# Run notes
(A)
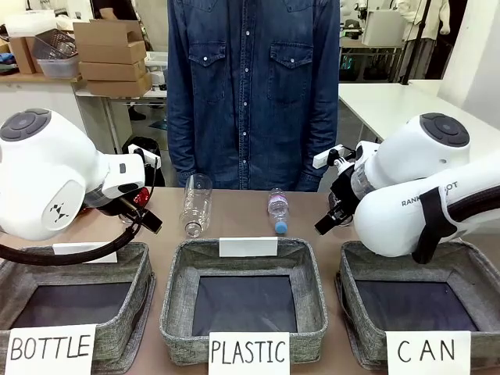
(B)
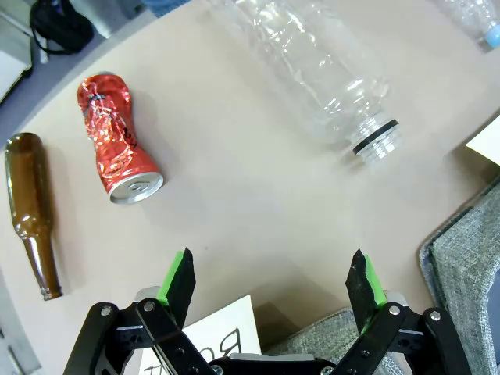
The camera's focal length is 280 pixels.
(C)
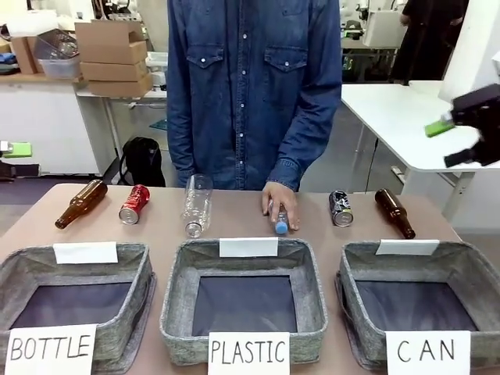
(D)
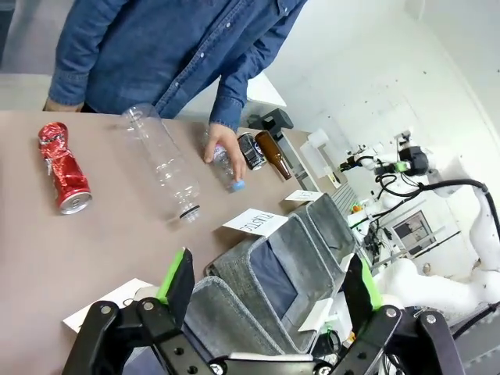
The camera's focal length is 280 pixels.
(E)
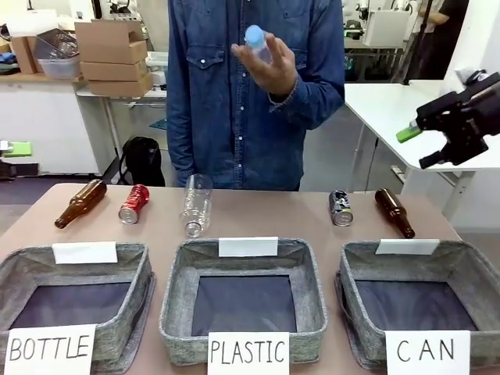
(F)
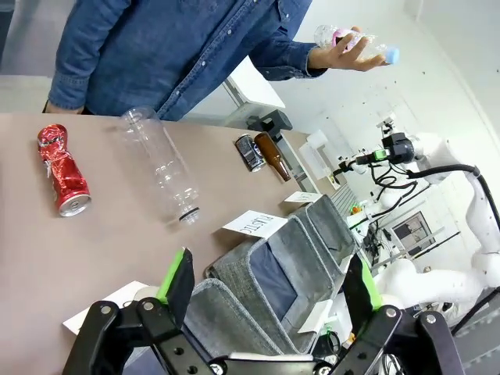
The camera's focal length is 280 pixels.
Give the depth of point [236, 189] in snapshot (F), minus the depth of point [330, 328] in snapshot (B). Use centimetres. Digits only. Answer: 54.0
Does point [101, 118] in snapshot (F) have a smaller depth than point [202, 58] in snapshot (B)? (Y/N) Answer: N
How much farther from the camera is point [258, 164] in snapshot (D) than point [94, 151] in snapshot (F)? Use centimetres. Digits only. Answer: 40.7
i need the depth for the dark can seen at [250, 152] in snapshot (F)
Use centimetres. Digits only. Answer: 84.4
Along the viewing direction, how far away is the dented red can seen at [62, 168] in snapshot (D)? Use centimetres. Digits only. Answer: 32.7
